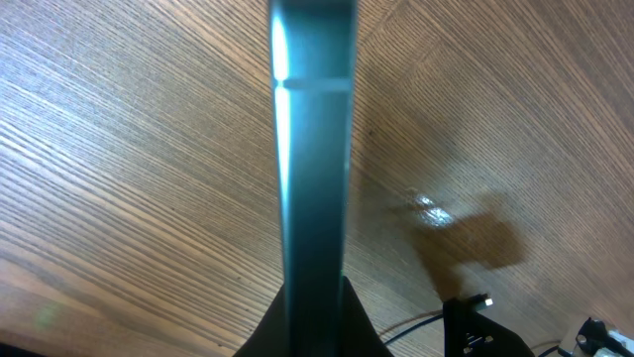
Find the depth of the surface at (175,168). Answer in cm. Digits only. 23.7
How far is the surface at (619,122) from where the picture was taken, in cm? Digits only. 25.1
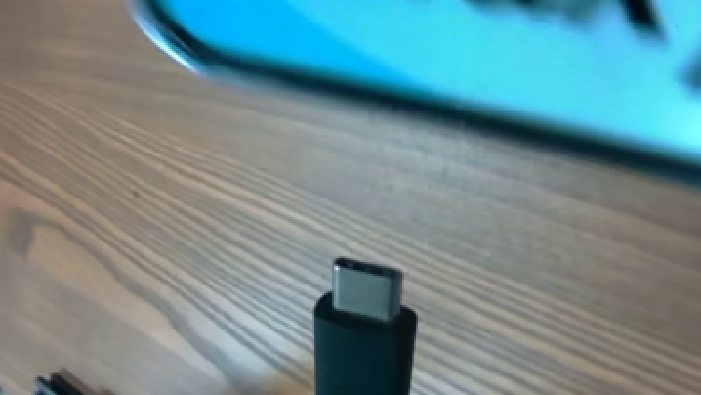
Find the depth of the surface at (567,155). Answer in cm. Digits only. 29.8
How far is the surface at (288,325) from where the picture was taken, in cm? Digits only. 39.6
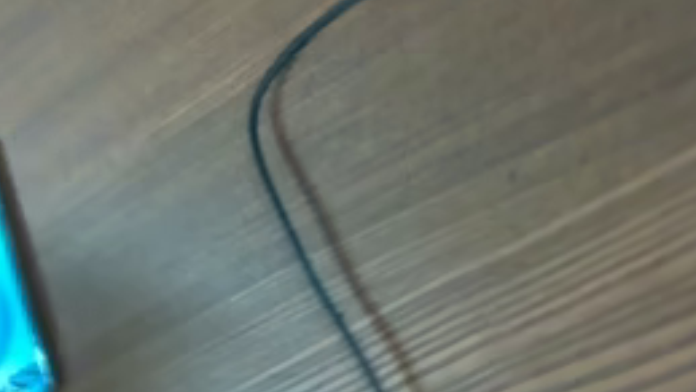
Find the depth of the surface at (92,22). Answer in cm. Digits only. 43.8
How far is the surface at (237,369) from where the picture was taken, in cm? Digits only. 36.8
